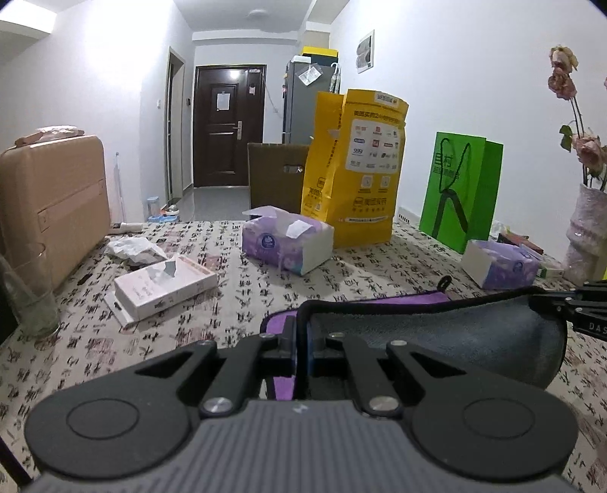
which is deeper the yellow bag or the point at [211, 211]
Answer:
It would be the point at [211, 211].
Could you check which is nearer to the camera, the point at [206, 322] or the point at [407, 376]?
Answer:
The point at [407, 376] is nearer the lens.
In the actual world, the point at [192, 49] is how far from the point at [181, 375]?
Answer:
Just about 507.2 cm.
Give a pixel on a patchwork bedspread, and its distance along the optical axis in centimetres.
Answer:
I'd need a view that shows the patchwork bedspread, and this one doesn't.
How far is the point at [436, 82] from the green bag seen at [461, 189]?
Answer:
About 98.1 cm.
